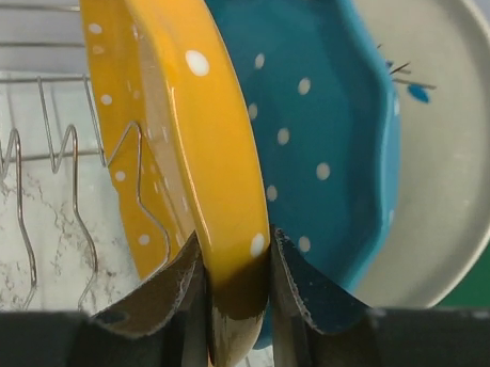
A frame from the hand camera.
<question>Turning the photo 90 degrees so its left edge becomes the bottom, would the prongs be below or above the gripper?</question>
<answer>below</answer>
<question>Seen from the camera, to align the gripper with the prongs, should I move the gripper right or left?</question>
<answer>left</answer>
